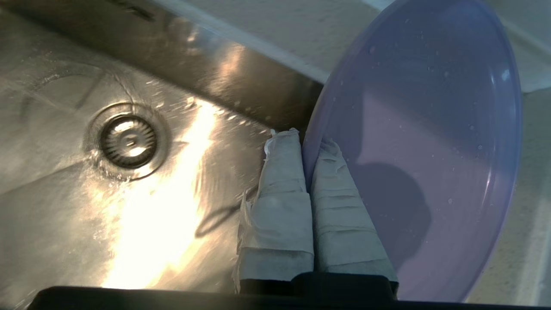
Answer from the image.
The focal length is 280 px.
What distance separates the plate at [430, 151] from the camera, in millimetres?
Approximately 194 millimetres.
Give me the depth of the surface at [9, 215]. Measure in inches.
Around 14.0 inches.
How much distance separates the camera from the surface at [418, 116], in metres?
The surface at [418, 116] sits about 0.186 metres away.
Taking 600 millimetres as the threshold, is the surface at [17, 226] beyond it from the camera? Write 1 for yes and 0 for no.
0
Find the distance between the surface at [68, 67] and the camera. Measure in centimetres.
That's 39.0 centimetres.
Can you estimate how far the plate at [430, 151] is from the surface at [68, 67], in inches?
That's roughly 18.3 inches.
